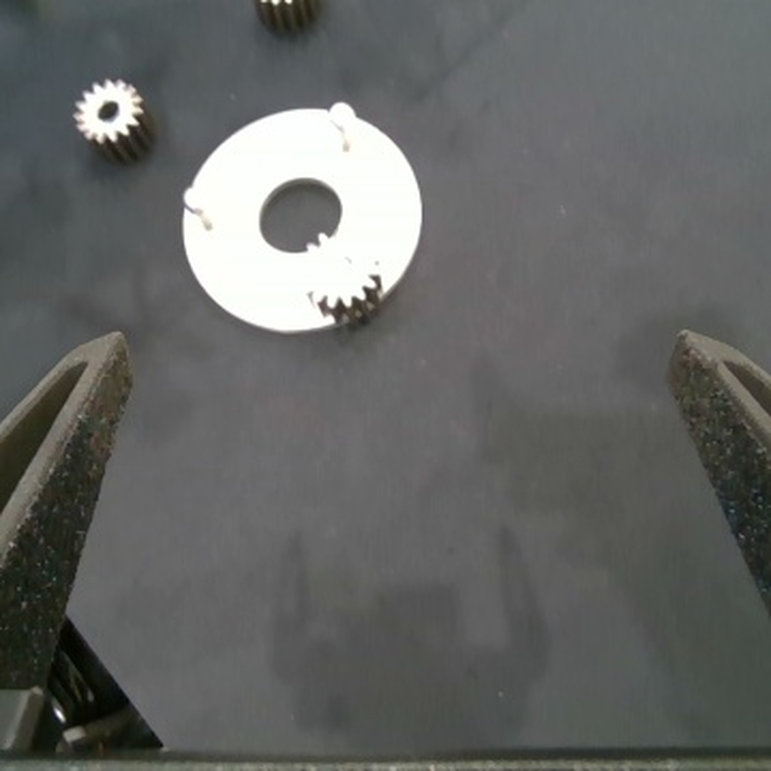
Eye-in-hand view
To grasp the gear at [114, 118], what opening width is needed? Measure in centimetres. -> I'd put it at 4.7 cm.
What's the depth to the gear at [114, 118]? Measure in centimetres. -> The depth is 42.1 cm.
